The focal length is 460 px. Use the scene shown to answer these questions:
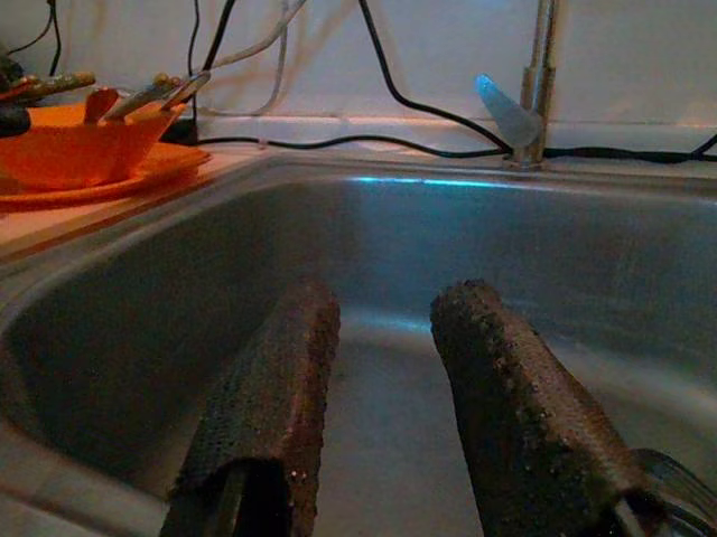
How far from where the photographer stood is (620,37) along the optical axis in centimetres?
39.5

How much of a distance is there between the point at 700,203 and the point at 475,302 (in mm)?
347

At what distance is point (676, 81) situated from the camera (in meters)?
0.396

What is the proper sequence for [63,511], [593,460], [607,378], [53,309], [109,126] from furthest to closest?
[607,378] → [109,126] → [53,309] → [63,511] → [593,460]

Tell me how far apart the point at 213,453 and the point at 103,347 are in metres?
0.235

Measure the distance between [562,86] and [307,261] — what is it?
11.63 inches

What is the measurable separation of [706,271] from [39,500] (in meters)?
0.419

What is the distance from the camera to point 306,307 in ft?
0.273

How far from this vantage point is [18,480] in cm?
12.1

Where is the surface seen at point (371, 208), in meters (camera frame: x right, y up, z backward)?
(0.014, 0.052, -0.425)

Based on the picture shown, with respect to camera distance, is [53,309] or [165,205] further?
[165,205]

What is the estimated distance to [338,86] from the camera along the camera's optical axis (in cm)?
49.2

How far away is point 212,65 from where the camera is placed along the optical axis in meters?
0.478

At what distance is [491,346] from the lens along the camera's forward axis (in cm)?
7.5

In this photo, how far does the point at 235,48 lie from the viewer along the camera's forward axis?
504mm

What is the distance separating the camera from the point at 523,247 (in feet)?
1.295

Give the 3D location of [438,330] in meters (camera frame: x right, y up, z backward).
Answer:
(0.019, -0.015, -0.102)

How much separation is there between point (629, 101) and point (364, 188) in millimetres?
258

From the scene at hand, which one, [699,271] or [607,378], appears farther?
[607,378]

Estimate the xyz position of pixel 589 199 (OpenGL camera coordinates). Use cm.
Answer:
(19.0, 5.2, -36.5)

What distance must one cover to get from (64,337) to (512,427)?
237 millimetres

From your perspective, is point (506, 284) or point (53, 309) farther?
point (506, 284)

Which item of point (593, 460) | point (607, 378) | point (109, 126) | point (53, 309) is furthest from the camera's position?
point (607, 378)
